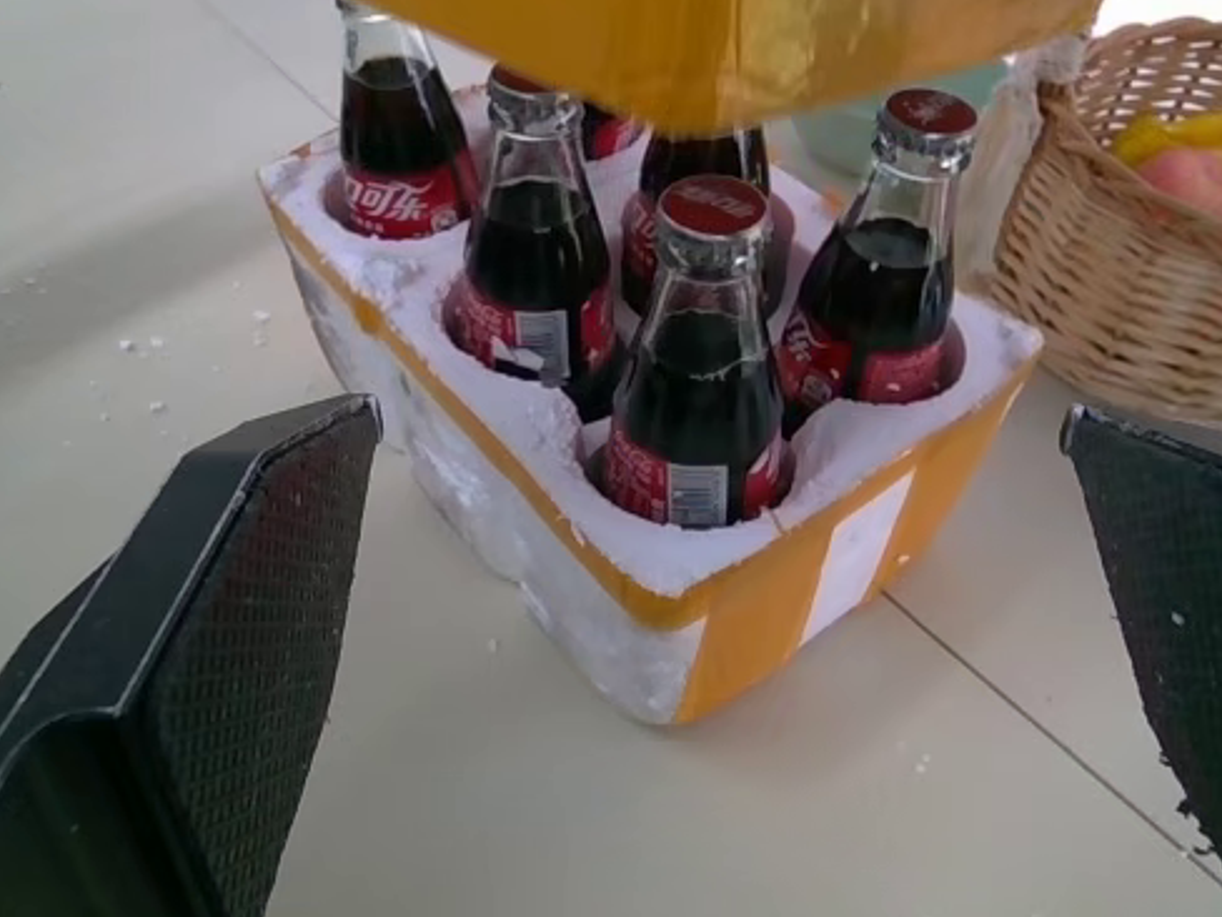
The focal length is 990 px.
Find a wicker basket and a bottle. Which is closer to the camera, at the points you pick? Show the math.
Wicker basket: at (1183, 316), depth ≈ 39.8 cm
Bottle: at (694, 457), depth ≈ 27.0 cm
Comparison: 27.0 < 39.8
Closer: bottle
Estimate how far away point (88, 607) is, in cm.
6.3
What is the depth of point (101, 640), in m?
0.060
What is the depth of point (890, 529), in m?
0.327
